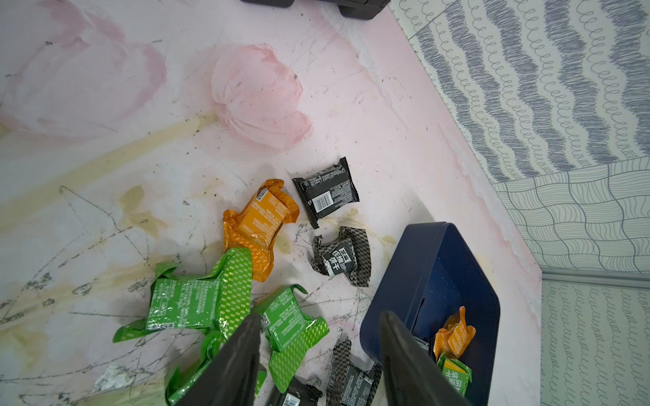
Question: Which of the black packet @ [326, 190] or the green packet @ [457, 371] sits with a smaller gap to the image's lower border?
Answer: the green packet

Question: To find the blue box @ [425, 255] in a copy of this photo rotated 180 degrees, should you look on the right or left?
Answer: left

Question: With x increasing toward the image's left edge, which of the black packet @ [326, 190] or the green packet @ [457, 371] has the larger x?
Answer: the black packet

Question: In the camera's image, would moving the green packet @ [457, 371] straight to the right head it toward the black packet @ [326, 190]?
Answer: no

